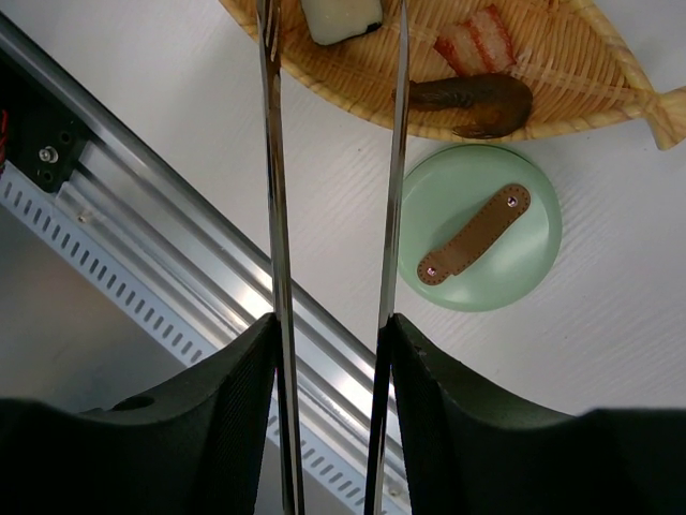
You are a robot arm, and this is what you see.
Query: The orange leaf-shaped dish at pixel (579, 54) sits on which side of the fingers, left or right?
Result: I'd say right.
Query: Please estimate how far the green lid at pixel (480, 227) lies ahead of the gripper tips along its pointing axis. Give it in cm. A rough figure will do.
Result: I'd say 9 centimeters.
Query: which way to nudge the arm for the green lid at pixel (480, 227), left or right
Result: Pretty sure it's right.
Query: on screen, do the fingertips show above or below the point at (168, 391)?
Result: The fingertips appear above the point at (168, 391) in the picture.
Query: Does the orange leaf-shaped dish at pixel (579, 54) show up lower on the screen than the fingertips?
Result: Nope.
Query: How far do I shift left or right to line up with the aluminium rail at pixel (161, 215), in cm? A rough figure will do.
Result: Estimate: 14 centimeters left.
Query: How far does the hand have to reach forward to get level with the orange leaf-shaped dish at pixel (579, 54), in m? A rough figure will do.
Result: Looks like 0.13 meters.
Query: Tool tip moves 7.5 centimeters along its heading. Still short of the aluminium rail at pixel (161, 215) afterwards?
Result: yep
